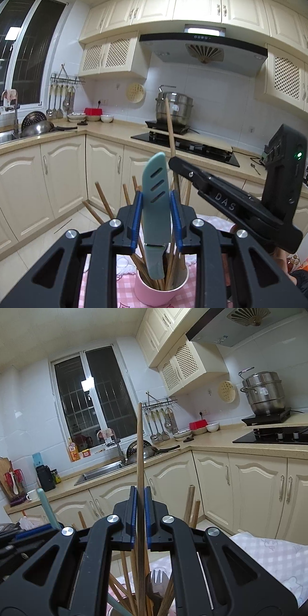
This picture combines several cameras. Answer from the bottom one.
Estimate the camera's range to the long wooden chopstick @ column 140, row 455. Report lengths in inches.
5.6 inches

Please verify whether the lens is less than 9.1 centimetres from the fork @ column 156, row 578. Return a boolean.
false

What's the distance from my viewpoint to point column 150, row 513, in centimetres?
8.7 centimetres

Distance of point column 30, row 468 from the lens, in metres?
1.119 metres

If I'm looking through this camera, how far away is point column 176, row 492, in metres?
1.193 metres

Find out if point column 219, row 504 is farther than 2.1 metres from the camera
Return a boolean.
false

